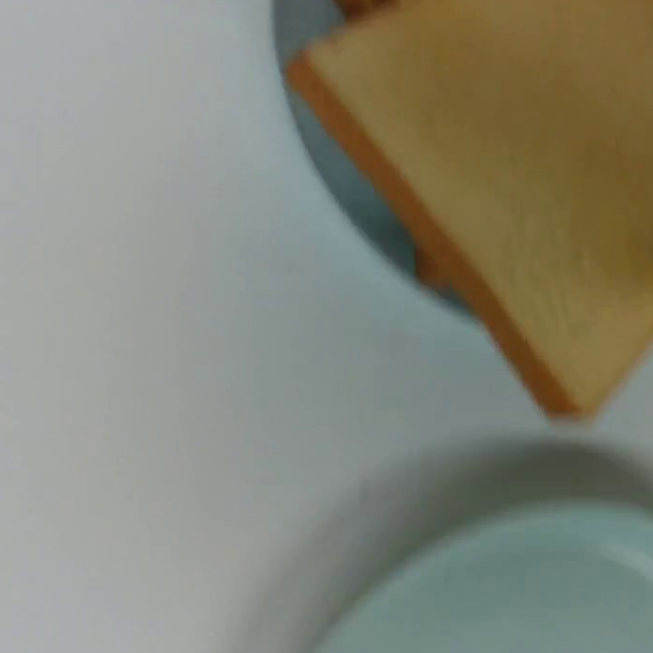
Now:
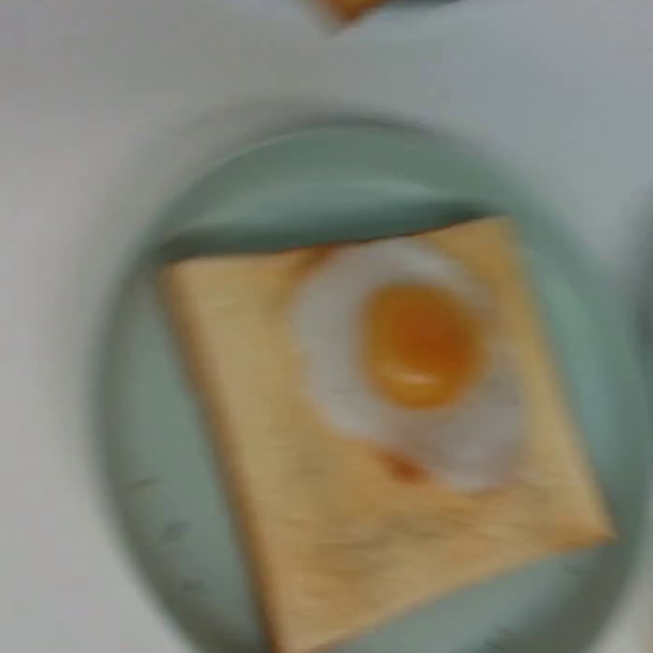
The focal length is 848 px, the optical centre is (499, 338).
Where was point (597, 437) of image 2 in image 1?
out of view
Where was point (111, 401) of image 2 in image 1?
out of view
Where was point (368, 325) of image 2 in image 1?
out of view
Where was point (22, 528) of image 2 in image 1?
out of view
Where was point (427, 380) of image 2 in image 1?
out of view
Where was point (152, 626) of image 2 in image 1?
out of view
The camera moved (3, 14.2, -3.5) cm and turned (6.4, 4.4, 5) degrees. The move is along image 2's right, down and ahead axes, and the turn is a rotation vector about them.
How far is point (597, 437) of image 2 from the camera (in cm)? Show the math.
In image 1: out of view, so can't triangulate
Depth ≈ 31.4 cm
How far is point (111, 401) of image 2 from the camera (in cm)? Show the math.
In image 1: out of view, so can't triangulate
Depth ≈ 23.3 cm
